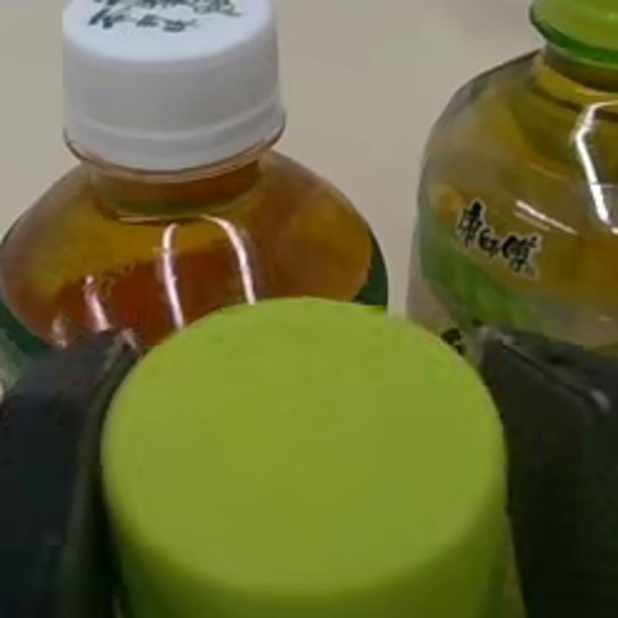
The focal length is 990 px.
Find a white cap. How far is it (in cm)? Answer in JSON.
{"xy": [168, 53], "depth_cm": 11.7}
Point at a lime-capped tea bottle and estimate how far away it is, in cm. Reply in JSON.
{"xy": [604, 201], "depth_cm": 15.5}
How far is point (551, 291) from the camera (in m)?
0.162
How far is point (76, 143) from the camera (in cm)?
13.0
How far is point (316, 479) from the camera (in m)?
0.074
